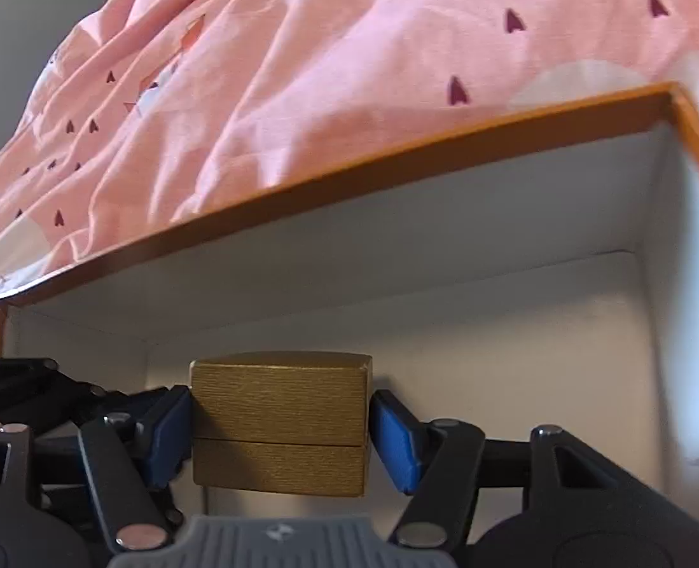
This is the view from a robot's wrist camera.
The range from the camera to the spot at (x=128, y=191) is 32.3 cm.
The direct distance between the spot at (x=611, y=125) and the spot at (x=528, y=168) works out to 2.8 cm.
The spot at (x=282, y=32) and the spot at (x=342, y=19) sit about 4.4 cm from each other.
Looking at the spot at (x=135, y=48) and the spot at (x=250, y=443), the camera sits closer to the spot at (x=250, y=443).
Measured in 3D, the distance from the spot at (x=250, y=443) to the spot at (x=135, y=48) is 45.5 cm.
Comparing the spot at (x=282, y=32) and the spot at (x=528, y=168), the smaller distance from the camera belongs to the spot at (x=528, y=168).
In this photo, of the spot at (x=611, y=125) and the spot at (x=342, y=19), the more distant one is the spot at (x=342, y=19).
